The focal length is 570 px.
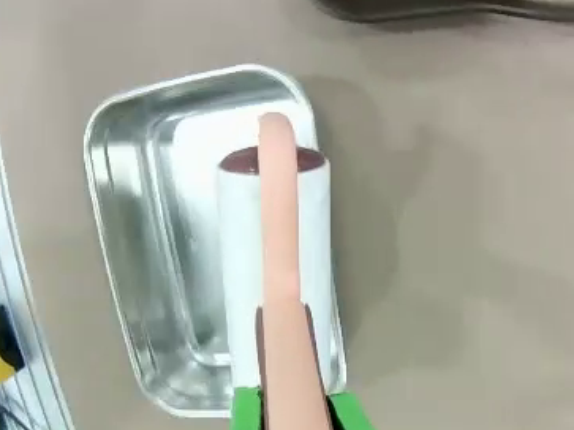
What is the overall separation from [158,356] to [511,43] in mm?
273

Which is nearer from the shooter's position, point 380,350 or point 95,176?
point 95,176

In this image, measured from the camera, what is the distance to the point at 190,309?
36.3 cm

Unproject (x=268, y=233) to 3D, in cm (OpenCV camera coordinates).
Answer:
(-0.6, 0.5, 17.6)

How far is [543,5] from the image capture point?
24.6cm

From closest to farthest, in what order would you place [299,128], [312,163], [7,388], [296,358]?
1. [296,358]
2. [312,163]
3. [299,128]
4. [7,388]

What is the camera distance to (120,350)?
390 mm

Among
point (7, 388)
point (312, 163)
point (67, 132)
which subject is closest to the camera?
point (312, 163)

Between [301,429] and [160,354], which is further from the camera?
[160,354]

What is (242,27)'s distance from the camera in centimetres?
32.5

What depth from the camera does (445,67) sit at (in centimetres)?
29.8

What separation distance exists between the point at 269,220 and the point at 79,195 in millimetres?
243

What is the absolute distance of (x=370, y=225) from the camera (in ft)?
1.07

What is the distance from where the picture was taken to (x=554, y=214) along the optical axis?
0.967ft

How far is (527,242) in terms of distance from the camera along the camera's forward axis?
0.991 ft

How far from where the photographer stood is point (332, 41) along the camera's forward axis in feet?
1.02

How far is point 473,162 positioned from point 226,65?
0.497 ft

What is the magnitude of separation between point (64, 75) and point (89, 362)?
0.21 metres

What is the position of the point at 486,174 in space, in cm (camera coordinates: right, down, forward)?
(10.8, -2.4, 30.2)

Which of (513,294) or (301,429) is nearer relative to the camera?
(301,429)

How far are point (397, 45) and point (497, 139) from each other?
75mm

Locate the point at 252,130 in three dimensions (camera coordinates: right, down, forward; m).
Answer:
(-0.020, -0.049, 0.333)

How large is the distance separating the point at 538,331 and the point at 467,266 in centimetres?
5.8
